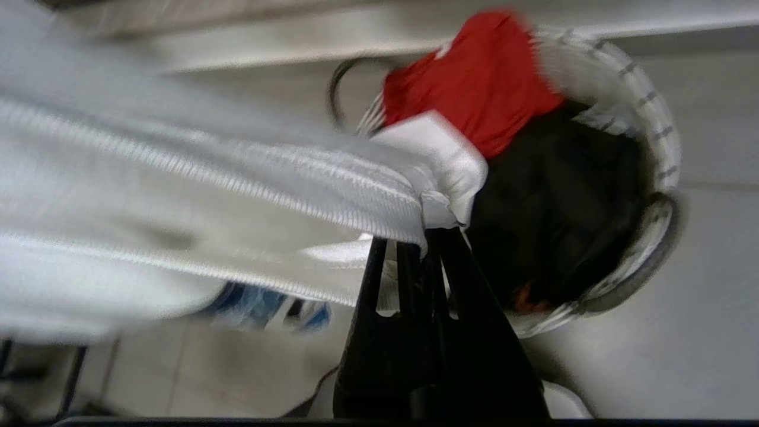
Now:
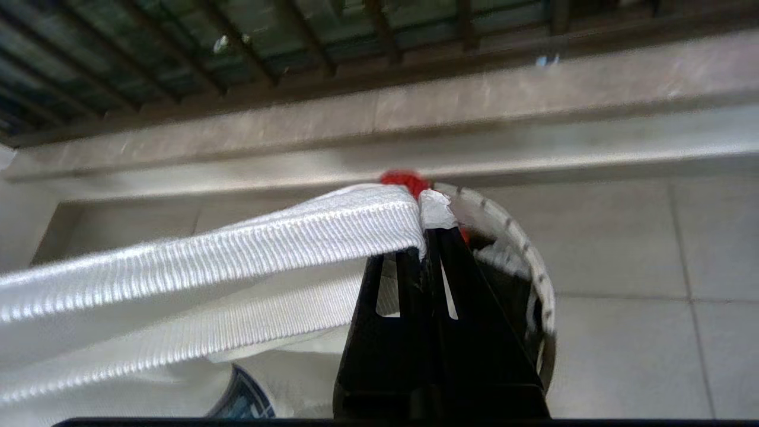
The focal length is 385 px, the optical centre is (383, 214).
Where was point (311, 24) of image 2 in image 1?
out of view
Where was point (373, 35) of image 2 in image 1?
out of view
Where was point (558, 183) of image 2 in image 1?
[664, 52]
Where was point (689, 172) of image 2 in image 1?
out of view
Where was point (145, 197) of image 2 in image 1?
[189, 69]
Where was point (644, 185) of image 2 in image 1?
out of view
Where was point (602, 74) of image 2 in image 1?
out of view
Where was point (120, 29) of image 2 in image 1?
out of view
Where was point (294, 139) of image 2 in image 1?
out of view
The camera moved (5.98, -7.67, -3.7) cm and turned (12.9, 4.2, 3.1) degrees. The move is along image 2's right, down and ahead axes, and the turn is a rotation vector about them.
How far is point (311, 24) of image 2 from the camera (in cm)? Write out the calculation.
In image 1: out of view, so can't triangulate
Estimated depth ~ 64.7 cm
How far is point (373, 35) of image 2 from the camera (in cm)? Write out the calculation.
In image 1: out of view, so can't triangulate
Estimated depth ~ 63.3 cm
